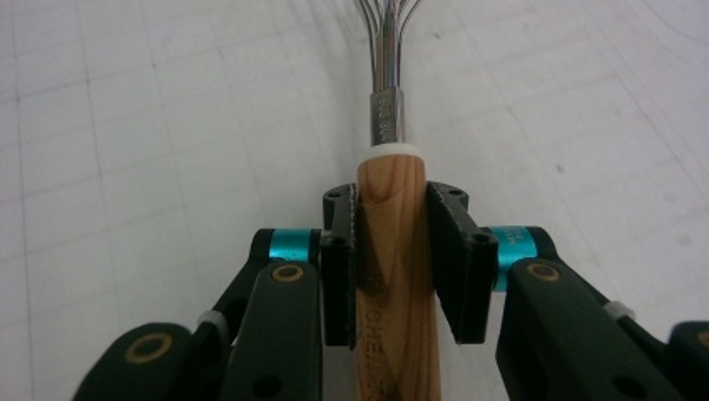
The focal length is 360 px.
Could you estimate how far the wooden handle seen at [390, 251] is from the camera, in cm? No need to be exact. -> about 8 centimeters
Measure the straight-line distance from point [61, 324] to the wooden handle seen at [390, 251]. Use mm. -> about 93 millimeters
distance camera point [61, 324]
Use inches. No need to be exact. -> about 4 inches
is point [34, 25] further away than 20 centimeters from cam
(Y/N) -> N
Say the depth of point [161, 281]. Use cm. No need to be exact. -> about 10 centimeters
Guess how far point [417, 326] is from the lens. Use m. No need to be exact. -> about 0.08 meters
